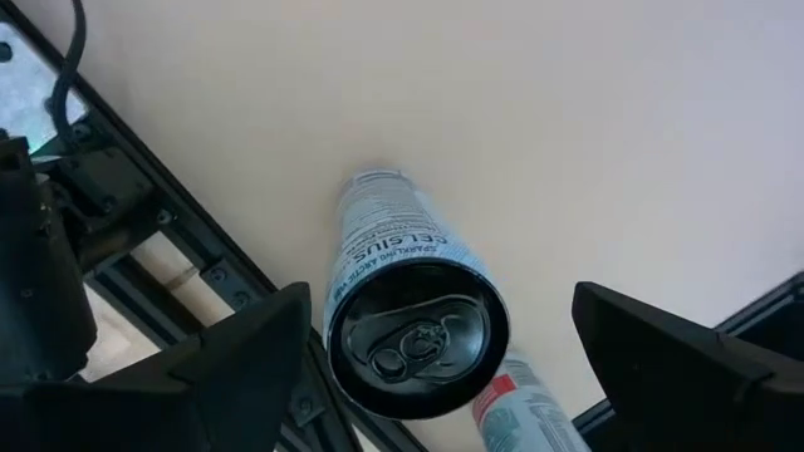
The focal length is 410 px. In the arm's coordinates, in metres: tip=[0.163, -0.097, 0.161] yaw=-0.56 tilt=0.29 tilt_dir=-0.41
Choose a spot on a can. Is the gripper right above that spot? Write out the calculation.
Can: pixel (415, 312)
Where the gripper would land: (439, 296)
Gap right in the image ≈ -0.007 m
Gap up in the image ≈ -0.004 m
Image right, in the arm's axes = (cos(yaw), sin(yaw)) = (cos(-0.56), sin(-0.56)) = (0.847, -0.531)
Image up, in the arm's axes = (-sin(yaw), cos(yaw)) = (0.531, 0.847)
Move = gap right × image right + gap up × image up = -0.007 × (0.847, -0.531) + (-0.004) × (0.531, 0.847) = (-0.008, 0.000) m
Target = tip + move = (0.163, -0.097) + (-0.008, 0.000) = (0.155, -0.097) m
Length of the move = √((-0.008)² + 0.000²) = 0.008 m
Lined up (within 0.02 m)? 0.008 < 0.02, so yes
